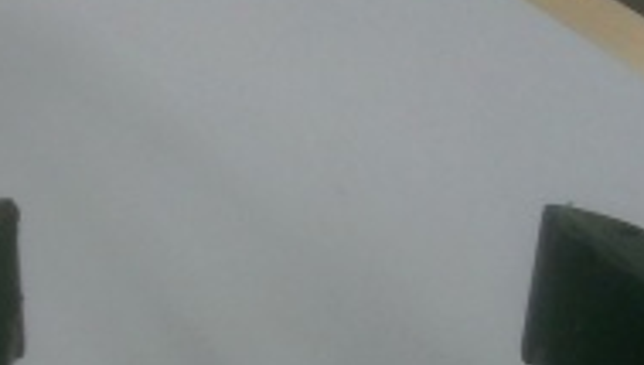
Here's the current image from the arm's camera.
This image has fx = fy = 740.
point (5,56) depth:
28 cm
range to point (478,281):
26 cm
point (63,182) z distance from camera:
24 cm
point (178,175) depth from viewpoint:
26 cm
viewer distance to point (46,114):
26 cm
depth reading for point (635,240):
9 cm
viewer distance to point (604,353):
9 cm
